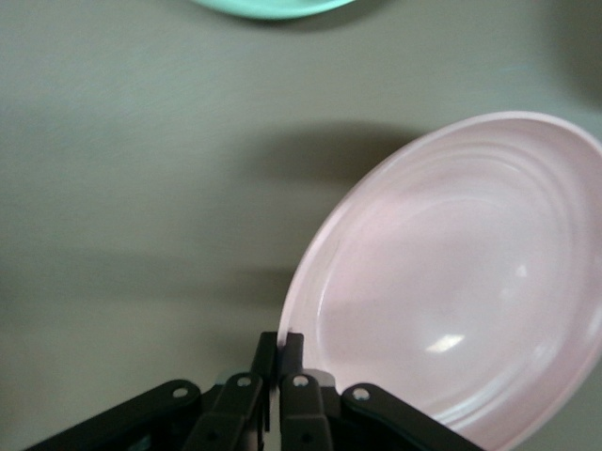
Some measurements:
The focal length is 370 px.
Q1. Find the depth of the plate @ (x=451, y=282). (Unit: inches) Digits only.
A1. 7.9

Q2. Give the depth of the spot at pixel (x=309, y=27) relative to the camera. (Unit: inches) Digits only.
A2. 8.0

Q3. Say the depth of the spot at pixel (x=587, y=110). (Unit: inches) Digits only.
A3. 8.8

